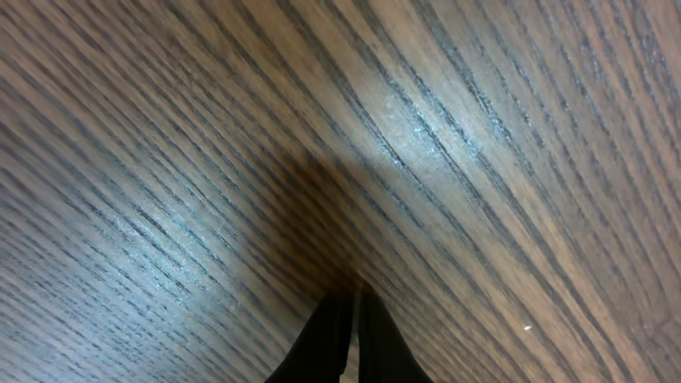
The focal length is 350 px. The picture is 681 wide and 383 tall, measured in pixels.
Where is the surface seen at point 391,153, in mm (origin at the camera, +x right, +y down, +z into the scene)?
(12, -9, 83)

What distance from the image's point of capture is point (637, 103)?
84 mm

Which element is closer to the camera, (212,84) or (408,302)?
(212,84)

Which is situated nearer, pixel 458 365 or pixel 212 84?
pixel 212 84

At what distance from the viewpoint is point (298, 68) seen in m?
0.07

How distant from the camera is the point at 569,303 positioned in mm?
103

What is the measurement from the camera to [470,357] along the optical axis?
4.19 inches

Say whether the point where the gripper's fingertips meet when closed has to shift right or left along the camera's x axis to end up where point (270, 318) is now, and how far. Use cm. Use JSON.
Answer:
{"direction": "left", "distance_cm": 1.9}

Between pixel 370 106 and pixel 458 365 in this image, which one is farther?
pixel 458 365

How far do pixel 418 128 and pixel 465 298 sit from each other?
5.2cm

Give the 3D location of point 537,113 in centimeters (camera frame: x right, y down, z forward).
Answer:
(4.7, -1.9, 8.3)

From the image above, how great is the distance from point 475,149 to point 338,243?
0.04 m

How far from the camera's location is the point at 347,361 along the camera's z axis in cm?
10.3

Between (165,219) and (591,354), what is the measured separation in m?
0.13

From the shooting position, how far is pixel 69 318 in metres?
0.09

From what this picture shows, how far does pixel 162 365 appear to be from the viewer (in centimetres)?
9.8

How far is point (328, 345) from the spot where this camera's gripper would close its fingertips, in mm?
30

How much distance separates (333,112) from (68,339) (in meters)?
0.09

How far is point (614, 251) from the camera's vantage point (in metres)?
0.10

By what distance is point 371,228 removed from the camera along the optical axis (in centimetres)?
8.9

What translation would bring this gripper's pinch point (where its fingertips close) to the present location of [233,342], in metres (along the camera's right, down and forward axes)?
(-0.030, 0.009, 0.002)

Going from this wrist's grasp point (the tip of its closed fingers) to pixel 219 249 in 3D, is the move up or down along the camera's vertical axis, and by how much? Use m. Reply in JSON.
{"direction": "up", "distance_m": 0.019}

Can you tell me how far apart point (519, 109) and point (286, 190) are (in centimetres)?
5.9

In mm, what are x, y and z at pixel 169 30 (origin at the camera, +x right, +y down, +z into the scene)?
(-35, -33, 71)

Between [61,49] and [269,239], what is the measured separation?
0.196ft
